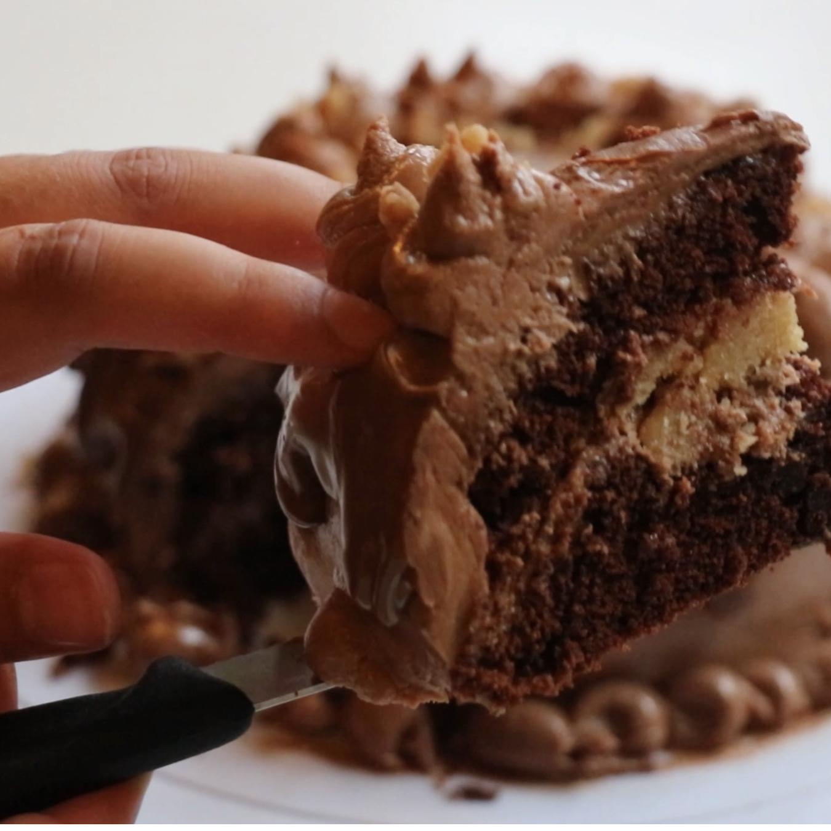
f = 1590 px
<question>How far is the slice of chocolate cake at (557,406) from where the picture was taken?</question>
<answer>Approx. 22.9 cm.</answer>
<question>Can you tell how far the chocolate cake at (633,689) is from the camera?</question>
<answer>Approx. 32.6 cm.</answer>
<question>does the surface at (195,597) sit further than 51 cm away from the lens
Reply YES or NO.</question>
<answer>NO.</answer>
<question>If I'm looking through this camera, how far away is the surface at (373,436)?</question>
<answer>Approx. 21.6 cm.</answer>
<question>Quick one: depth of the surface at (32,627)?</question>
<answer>Approx. 26.0 cm.</answer>
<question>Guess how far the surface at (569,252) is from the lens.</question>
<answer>Approx. 22.2 cm.</answer>
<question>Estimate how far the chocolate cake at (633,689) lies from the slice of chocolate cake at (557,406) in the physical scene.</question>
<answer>Approx. 11.4 cm.</answer>
